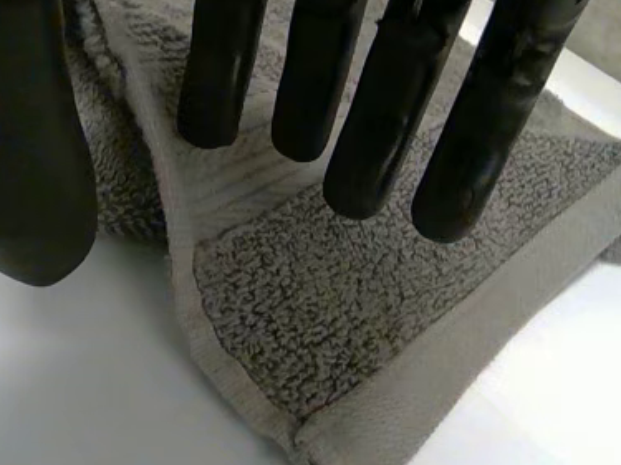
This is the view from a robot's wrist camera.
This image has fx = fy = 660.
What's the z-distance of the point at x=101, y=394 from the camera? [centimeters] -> 12.3 cm
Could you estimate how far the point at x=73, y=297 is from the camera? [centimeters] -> 13.4 cm
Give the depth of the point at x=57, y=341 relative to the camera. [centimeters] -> 12.5 cm
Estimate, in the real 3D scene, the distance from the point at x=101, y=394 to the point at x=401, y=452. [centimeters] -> 6.8 cm
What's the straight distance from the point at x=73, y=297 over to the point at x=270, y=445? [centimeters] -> 5.2 cm
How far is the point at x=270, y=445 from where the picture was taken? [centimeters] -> 13.2 cm
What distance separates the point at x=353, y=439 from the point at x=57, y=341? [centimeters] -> 6.6 cm
